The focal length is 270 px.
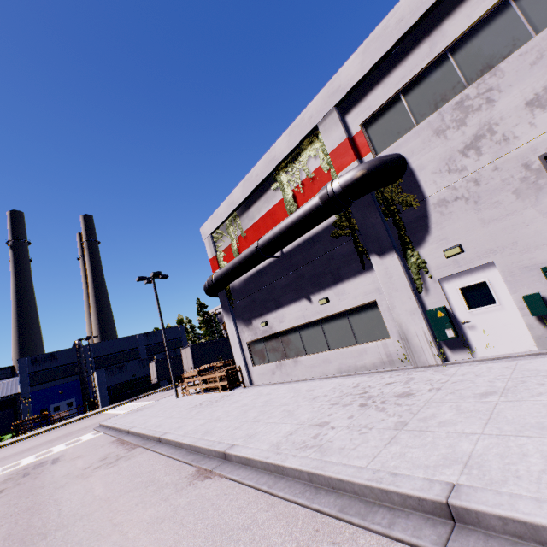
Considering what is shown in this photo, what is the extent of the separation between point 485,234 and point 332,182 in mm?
4892

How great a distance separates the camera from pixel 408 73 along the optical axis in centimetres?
881

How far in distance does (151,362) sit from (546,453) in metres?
40.7

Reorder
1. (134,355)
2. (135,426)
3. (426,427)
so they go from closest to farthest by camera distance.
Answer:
1. (426,427)
2. (135,426)
3. (134,355)

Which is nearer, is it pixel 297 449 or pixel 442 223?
pixel 297 449

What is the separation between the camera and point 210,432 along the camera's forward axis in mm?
8602

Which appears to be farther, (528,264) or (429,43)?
(429,43)

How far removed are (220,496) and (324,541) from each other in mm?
2583

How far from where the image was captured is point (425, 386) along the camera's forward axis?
264 inches

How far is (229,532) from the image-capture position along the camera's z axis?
3977 mm

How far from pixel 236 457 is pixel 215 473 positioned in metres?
0.55

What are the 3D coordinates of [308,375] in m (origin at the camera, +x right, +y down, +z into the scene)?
(1.65, 4.88, 13.06)

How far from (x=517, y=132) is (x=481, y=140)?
0.75m

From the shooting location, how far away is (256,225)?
49.5ft

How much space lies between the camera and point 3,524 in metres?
7.01

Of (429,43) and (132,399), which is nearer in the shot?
(429,43)

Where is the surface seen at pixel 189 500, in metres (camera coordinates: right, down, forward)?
(-1.63, 4.39, 5.29)

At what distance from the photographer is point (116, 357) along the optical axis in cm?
4725

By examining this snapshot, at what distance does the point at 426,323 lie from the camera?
8.80 meters

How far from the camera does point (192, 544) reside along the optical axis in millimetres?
3984

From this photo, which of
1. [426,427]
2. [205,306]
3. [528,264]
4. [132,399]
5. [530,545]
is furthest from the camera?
[205,306]

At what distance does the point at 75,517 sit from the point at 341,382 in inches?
312

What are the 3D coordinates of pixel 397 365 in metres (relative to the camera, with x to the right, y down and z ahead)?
(4.45, 3.29, 9.79)
